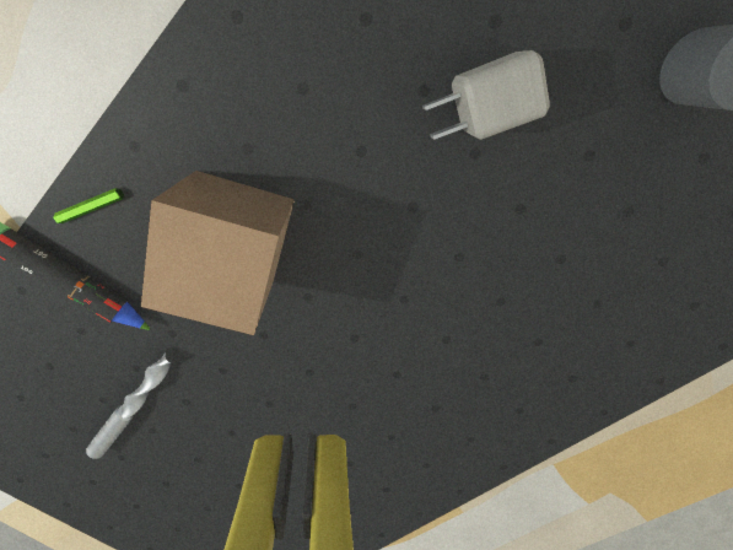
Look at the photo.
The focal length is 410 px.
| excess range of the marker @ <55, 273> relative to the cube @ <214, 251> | 42 millimetres |
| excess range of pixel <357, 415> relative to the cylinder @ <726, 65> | 116 millimetres |
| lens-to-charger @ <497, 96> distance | 162 millimetres |
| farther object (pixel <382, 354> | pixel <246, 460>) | Pixel <246, 460> |
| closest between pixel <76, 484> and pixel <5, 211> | Pixel <5, 211> |
